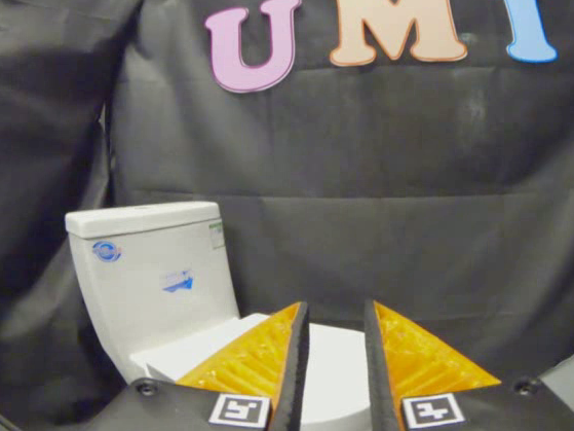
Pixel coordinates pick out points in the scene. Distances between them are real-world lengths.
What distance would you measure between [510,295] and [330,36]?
34.65 inches

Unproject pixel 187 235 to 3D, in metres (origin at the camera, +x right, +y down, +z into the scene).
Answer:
(-0.214, 0.051, 0.700)

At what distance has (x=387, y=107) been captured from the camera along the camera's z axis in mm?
711

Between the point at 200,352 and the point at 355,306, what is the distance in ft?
1.389

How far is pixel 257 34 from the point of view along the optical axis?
0.766 m

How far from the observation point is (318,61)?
28.66 inches

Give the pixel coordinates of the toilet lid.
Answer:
(337,380)

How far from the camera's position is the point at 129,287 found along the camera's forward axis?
0.557 metres

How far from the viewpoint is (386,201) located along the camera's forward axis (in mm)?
761

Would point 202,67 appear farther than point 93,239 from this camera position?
Yes

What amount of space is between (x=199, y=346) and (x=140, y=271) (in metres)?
0.201

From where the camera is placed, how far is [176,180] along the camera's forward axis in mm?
903

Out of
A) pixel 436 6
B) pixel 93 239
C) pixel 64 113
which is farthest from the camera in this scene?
pixel 64 113

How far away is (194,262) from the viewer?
713mm

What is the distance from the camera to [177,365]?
50.2 centimetres

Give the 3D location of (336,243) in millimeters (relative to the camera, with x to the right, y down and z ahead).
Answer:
(118, 79, 815)

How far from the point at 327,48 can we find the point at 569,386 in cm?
123.3

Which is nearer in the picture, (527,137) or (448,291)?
(527,137)
